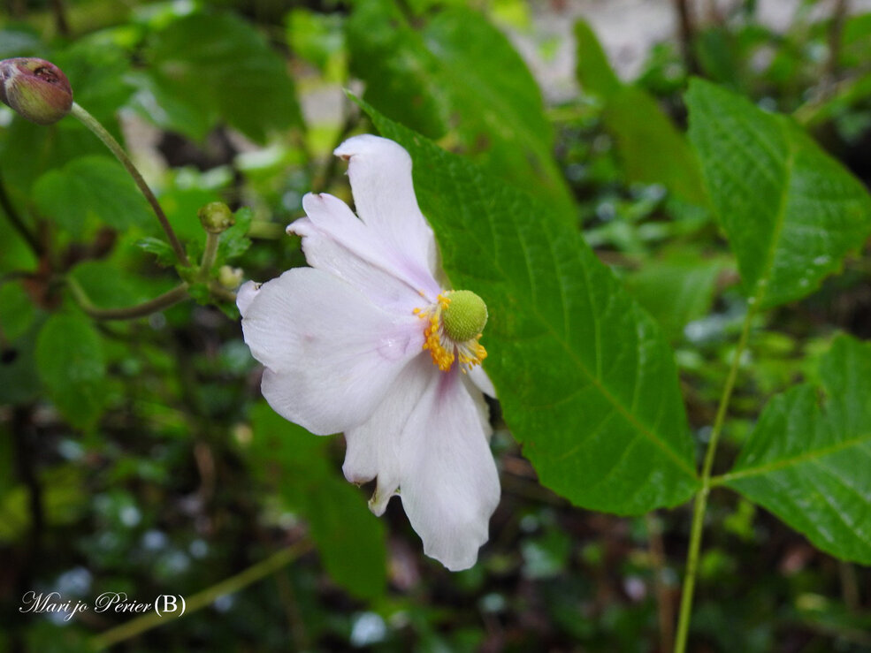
- What is the longest dimension of the green stem at (133, 175) in inches? A rough figure will do.
- 1 inch
- How far is the yellow stamen ring at (454, 330) from me, looking through this camera in inches? A rough figure will do.
- 6 inches
- How far apart, point to point, are the yellow stamen ring at (454, 330) and the large green leaf at (558, 341) in inches? A rough figure will do.
- 1 inch
- Length of the large green leaf at (558, 341) (longest side) in inches? A rough figure will do.
- 3 inches
